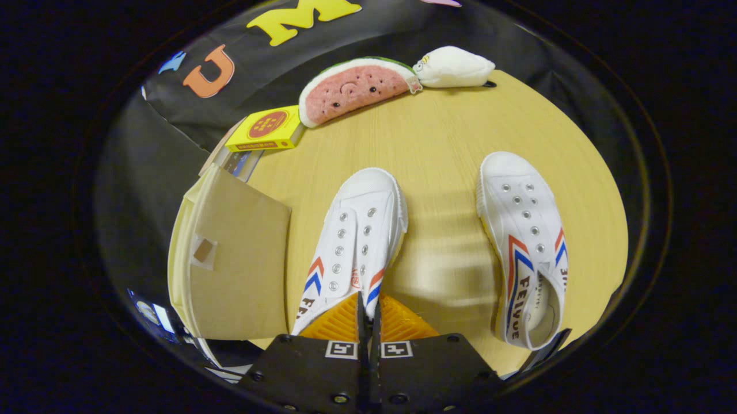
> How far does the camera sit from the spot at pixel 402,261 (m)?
0.199
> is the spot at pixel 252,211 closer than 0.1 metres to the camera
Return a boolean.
false
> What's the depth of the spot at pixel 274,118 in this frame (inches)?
17.0
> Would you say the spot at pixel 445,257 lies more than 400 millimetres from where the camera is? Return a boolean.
false
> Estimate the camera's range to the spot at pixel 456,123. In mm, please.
271
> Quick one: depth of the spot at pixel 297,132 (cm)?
41.2
